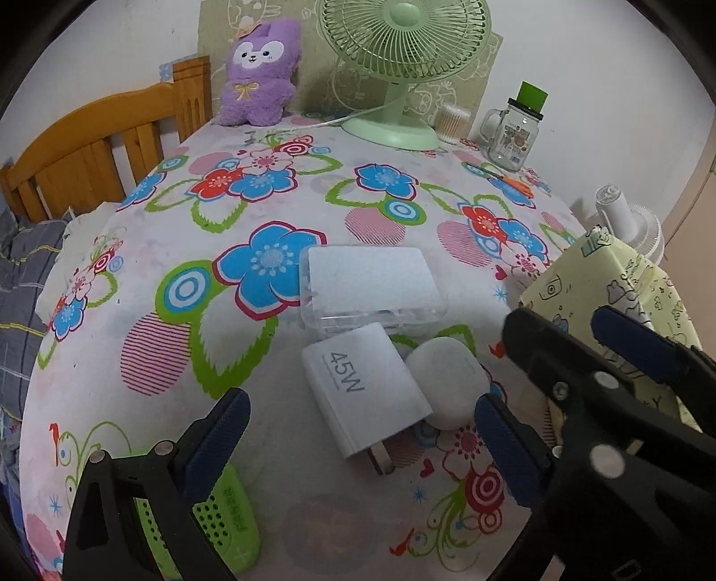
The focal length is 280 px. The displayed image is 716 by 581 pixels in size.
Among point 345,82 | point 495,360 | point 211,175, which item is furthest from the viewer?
point 345,82

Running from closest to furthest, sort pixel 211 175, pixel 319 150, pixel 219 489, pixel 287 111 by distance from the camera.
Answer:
pixel 219 489 < pixel 211 175 < pixel 319 150 < pixel 287 111

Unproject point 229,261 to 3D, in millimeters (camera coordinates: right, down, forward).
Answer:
(-98, -38, 187)

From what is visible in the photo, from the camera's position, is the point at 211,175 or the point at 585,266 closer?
the point at 585,266

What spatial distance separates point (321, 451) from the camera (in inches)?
5.02

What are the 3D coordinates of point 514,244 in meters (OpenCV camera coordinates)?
(0.171, -0.076, 0.267)

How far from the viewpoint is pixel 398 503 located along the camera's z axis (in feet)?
0.38

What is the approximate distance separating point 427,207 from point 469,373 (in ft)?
0.64

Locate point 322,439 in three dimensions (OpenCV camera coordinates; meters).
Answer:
(-0.020, 0.066, 0.131)

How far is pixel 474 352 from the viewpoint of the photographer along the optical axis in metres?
0.18

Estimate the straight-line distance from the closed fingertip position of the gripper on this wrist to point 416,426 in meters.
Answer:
0.04

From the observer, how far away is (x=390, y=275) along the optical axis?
6.45 inches

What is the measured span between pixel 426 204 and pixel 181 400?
280 mm

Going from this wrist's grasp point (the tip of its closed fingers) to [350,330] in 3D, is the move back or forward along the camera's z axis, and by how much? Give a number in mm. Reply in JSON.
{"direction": "forward", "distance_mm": 20}

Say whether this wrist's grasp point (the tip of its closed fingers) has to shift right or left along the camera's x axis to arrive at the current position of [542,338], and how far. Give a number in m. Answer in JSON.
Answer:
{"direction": "right", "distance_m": 0.057}

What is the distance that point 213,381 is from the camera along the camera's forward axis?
0.448ft

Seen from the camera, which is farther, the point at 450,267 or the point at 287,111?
the point at 287,111

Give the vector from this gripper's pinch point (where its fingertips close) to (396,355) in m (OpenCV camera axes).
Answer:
(0.018, -0.013, 0.007)

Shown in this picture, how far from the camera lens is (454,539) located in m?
0.10

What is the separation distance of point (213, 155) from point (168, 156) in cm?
8.8

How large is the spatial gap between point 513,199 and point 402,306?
32.8 cm

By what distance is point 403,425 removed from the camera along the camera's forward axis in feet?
0.38

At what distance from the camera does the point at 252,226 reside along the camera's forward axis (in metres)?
0.21

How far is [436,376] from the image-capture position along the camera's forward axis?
0.14 meters

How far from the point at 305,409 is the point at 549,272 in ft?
0.61

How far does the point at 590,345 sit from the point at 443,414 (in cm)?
10.3
